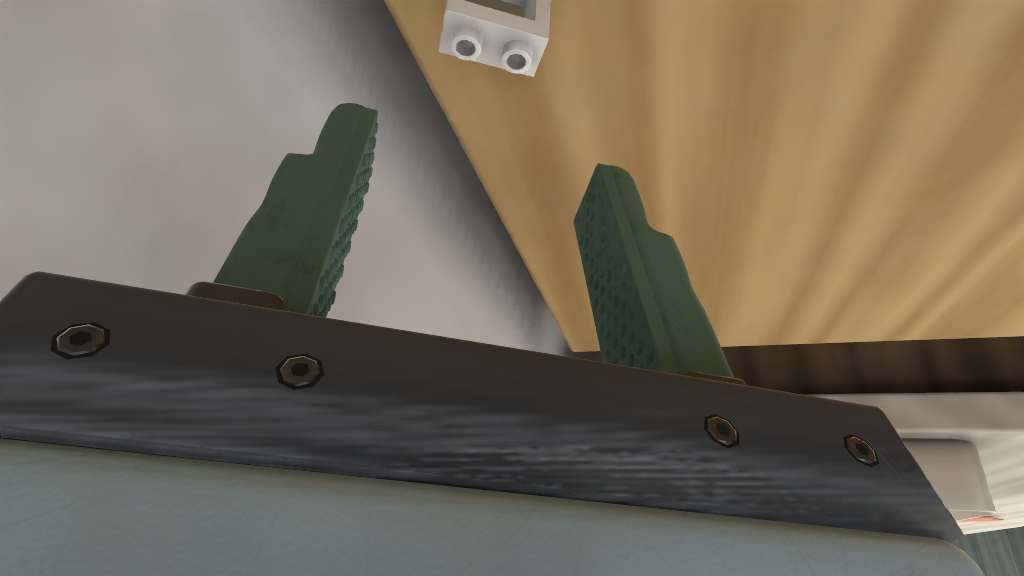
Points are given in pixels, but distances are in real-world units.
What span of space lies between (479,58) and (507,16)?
0.015 meters

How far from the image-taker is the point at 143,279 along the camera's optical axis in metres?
0.137

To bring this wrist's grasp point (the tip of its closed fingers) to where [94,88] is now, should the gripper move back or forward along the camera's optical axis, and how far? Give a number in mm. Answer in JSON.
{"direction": "back", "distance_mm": 21}

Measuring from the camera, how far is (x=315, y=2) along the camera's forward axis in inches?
8.46

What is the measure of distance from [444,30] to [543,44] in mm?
30

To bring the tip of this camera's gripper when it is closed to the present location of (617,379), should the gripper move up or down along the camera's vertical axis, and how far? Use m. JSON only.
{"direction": "down", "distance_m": 0.044}

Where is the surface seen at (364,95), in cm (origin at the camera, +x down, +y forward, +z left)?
(-8.6, 24.6, 6.6)

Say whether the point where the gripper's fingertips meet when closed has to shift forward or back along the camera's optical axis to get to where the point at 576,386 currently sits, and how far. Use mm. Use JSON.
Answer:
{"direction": "back", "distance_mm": 82}

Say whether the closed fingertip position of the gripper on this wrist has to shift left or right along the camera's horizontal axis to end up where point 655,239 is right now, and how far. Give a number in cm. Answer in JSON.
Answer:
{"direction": "right", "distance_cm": 4.0}

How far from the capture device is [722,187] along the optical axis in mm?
287

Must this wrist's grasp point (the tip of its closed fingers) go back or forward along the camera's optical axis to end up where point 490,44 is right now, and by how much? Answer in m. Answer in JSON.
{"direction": "forward", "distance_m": 0.021}

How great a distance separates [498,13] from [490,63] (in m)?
0.015

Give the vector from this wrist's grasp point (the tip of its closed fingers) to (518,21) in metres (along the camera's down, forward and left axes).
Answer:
(-0.049, 0.018, -0.010)

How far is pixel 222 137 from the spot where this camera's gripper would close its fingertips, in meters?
0.081

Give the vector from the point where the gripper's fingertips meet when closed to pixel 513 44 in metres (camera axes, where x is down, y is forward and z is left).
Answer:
(-0.042, 0.018, -0.008)

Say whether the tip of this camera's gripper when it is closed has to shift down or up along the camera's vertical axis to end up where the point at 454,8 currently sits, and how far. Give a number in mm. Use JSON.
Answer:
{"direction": "up", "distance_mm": 50}

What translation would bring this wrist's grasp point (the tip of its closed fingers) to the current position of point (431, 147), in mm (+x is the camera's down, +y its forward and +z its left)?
(-48, 165, 38)

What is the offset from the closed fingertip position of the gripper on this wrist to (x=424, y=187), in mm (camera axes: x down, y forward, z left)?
(-23, 152, 40)

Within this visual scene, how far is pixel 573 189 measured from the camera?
0.297 m

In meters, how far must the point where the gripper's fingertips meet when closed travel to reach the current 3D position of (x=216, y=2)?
0.099
